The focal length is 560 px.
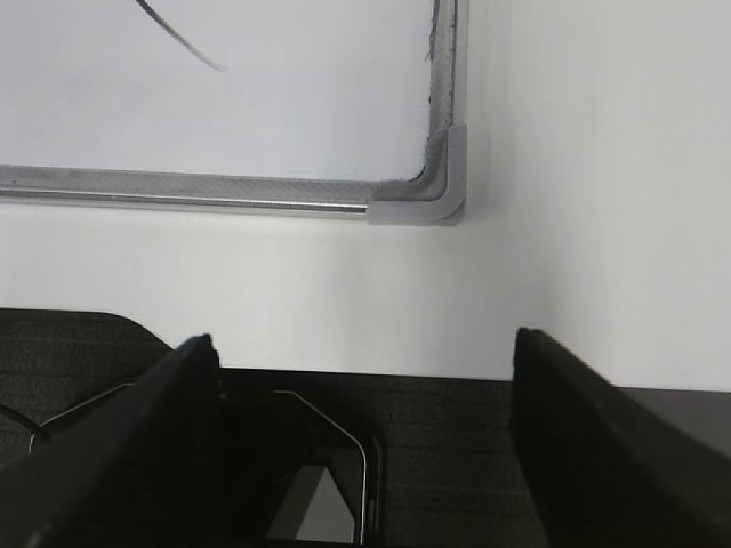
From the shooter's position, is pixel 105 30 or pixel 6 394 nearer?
pixel 105 30

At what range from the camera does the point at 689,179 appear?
0.271 m

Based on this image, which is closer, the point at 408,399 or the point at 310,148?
the point at 310,148

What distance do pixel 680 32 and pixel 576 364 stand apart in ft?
0.821

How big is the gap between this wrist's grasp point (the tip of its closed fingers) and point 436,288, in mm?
157

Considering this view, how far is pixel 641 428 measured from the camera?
0.264 feet

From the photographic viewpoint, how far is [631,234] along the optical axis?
27.1cm

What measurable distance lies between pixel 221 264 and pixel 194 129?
2.73 inches

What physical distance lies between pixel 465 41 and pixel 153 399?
244 millimetres

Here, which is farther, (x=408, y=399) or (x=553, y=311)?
(x=408, y=399)

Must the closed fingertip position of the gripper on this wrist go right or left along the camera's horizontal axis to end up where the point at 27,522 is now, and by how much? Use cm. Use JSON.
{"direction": "left", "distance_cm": 3.5}

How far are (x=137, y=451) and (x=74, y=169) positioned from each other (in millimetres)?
242

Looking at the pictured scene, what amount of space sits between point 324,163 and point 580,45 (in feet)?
0.463

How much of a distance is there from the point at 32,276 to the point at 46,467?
250mm

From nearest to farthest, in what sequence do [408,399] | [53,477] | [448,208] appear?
1. [53,477]
2. [448,208]
3. [408,399]

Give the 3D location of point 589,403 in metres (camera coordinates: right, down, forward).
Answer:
(0.034, 0.023, 0.087)

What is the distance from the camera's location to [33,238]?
0.289 meters

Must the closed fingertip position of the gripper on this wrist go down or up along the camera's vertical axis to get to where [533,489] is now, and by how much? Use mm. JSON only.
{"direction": "down", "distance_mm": 20}

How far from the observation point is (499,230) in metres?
0.275

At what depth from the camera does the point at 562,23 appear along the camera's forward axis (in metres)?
0.284

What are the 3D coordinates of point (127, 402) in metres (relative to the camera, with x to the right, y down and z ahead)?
(-0.038, 0.024, 0.090)

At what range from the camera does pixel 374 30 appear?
0.283 meters

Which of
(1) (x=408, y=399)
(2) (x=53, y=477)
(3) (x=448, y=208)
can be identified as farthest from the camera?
(1) (x=408, y=399)

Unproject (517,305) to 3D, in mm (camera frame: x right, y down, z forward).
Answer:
(72, 25, 270)

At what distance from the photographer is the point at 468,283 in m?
0.273

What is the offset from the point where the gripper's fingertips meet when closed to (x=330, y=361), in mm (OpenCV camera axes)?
(-17, 27, 152)

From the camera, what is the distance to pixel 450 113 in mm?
273
